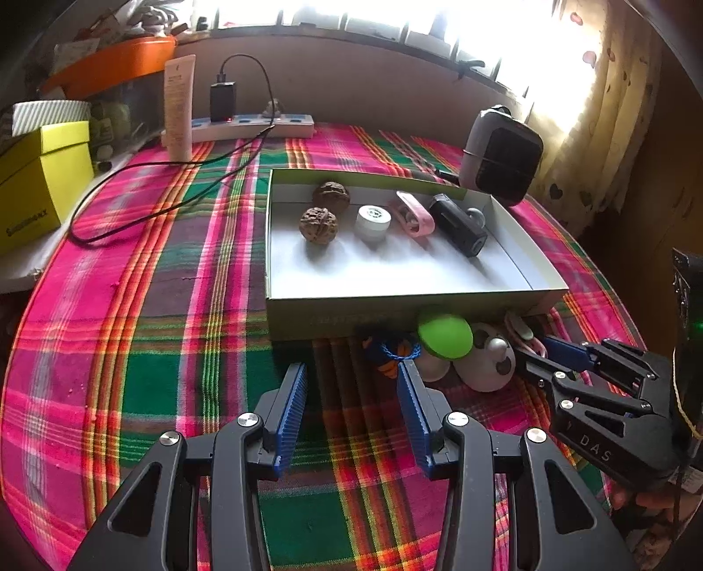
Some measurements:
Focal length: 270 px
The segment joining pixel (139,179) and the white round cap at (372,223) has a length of 29.4 cm.
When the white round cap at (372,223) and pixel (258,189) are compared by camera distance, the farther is pixel (258,189).
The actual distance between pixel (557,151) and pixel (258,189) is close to 84.8 cm.
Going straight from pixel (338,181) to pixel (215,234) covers 11.7 cm.
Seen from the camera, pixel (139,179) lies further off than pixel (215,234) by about 4.0 cm.
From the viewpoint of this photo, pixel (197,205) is 21.4 cm away.
